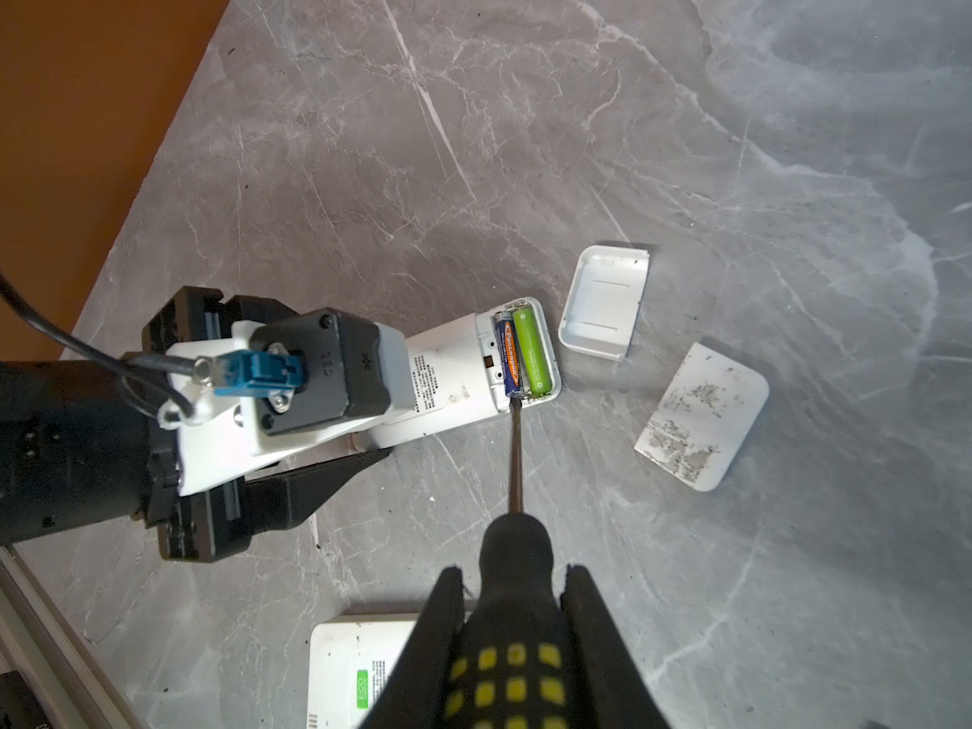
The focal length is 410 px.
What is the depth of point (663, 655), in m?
0.171
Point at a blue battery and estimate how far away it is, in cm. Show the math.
Pixel: (505, 322)
Edges: (500, 312), (518, 397)
Size in pixels = sqrt((518 - 500)^2 + (397 - 312)^2) = 87 px
Real size: about 4.4 cm
Depth = focal length * real size / size in pixels = 410 * 4.4 / 87 = 20.7 cm
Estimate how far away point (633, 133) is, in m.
0.243
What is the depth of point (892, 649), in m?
0.145
